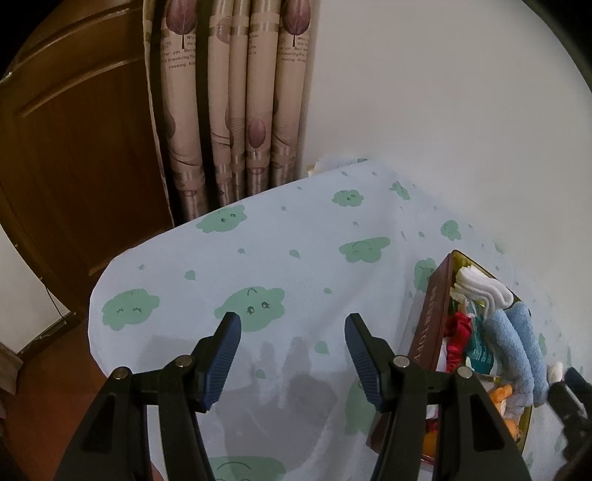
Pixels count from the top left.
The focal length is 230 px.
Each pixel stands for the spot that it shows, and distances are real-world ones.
Q: Find the distance between the spot at (364, 433) and the spot at (290, 305). Reply in plain English.
A: The distance is about 13 cm.
Q: Distance, the spot at (243, 269) to the spot at (209, 236)? Reply in plain English.
A: Close to 6 cm.
Q: Which of the two, the spot at (243, 269) or the spot at (323, 97), is further from the camera? Reply in plain English.
A: Farther: the spot at (323, 97)
Q: Could you check if the spot at (145, 380) is closer to the camera than 5 cm? Yes or no?
A: No.
Q: i need the depth for the spot at (364, 433)
Reply in plain English.
A: Approximately 13 cm.
